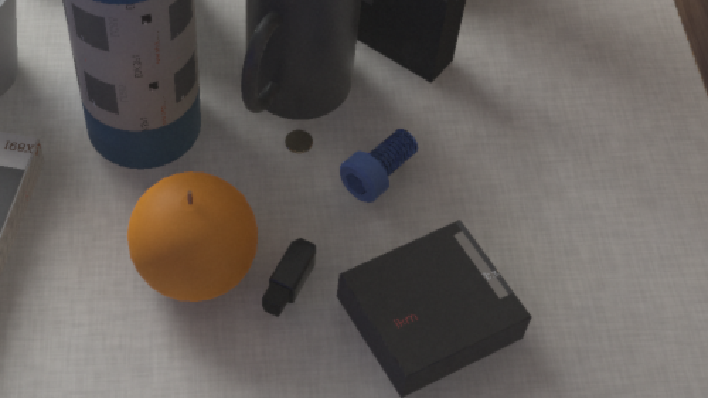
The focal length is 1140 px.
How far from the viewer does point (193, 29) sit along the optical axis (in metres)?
0.662

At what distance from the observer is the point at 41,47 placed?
77.7cm

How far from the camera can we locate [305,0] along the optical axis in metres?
0.665

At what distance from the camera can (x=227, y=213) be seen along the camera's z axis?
24.89 inches

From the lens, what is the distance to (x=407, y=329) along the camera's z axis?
0.642 metres

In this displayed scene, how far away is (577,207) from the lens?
0.733m

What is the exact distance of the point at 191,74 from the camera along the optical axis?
686mm

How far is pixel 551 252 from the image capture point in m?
0.712

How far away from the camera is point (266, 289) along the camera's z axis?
663 mm
